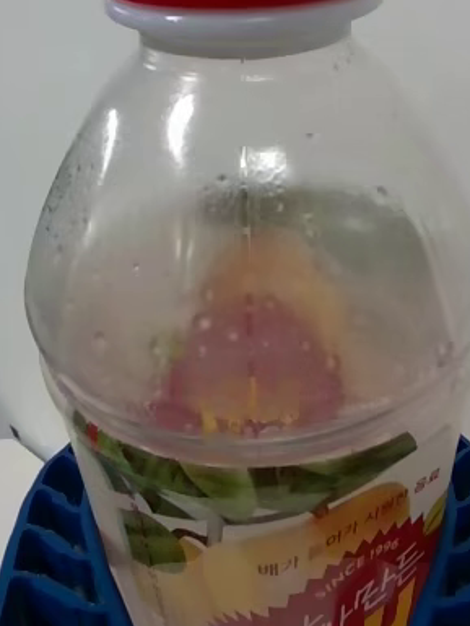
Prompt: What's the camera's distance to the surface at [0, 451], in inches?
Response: Roughly 36 inches.

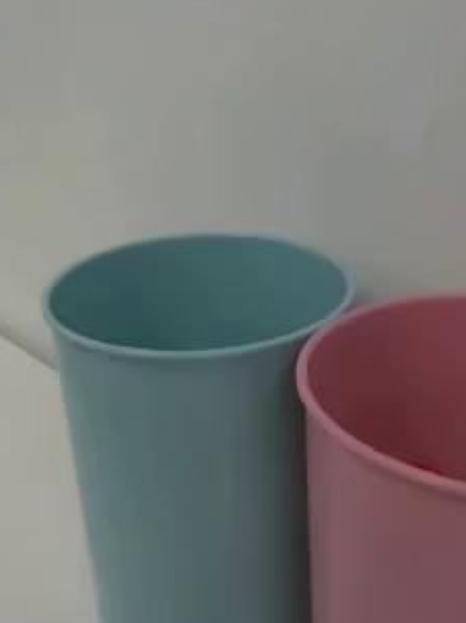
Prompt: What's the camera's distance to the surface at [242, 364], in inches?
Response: Roughly 14 inches.

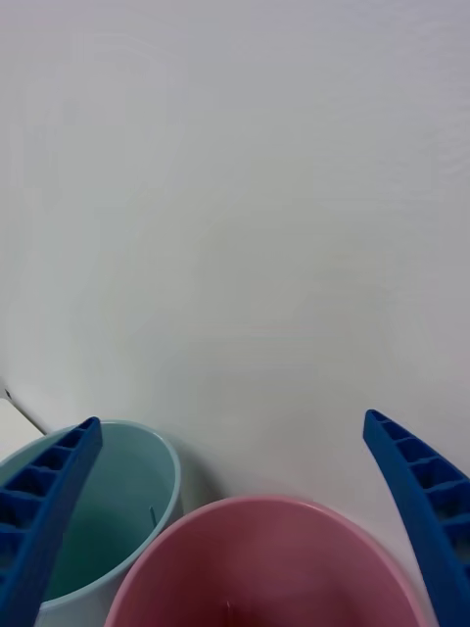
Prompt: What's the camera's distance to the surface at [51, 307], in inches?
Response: Roughly 18 inches.

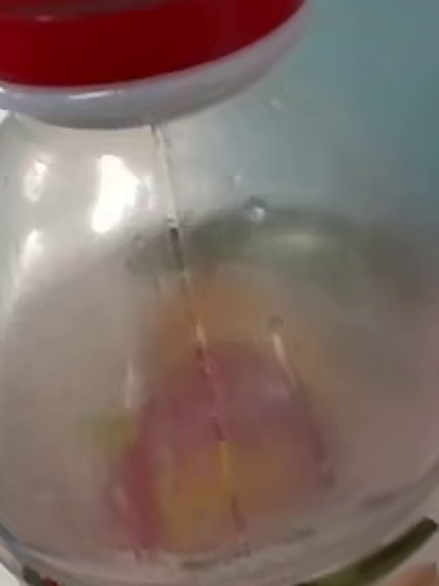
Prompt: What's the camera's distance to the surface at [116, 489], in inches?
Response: Roughly 3 inches.

